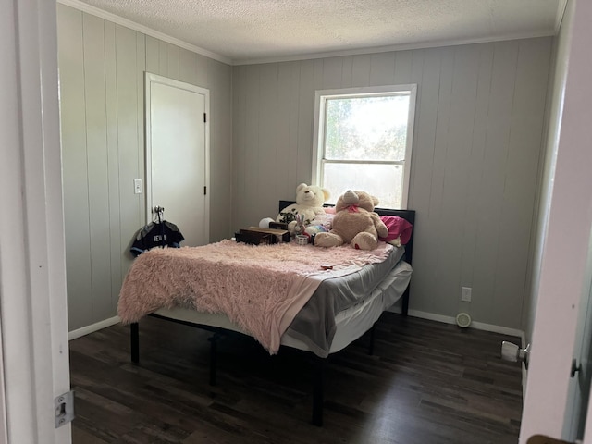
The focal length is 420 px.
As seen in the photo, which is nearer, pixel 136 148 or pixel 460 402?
pixel 460 402

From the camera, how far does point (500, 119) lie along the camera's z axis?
138 inches

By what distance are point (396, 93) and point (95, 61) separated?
2.53m

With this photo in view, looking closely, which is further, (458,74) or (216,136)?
(216,136)

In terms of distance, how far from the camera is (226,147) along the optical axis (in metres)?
4.66

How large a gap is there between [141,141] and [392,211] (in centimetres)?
231

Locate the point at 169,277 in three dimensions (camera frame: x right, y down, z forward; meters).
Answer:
(-0.79, 0.35, 2.66)

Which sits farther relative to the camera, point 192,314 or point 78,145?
point 78,145

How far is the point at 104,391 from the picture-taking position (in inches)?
98.9

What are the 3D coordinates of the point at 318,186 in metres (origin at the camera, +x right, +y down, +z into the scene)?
(0.23, -0.36, 4.22)

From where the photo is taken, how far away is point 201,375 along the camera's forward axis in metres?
2.73

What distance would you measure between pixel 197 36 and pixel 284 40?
0.78m

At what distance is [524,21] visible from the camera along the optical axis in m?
3.10

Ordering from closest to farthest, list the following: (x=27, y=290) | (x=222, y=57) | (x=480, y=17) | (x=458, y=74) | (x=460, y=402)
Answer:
(x=27, y=290) < (x=460, y=402) < (x=480, y=17) < (x=458, y=74) < (x=222, y=57)

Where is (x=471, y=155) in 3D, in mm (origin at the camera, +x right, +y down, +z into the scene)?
(1502, -567, 3629)

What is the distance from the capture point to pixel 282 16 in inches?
125

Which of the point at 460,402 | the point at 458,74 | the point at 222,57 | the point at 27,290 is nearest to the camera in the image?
the point at 27,290

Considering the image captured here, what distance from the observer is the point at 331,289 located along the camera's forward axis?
7.43ft

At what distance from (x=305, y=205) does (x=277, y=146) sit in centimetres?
84

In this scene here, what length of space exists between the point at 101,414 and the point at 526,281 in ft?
10.6

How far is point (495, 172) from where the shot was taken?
3555mm

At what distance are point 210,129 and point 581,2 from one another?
416 cm

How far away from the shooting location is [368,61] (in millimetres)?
3936
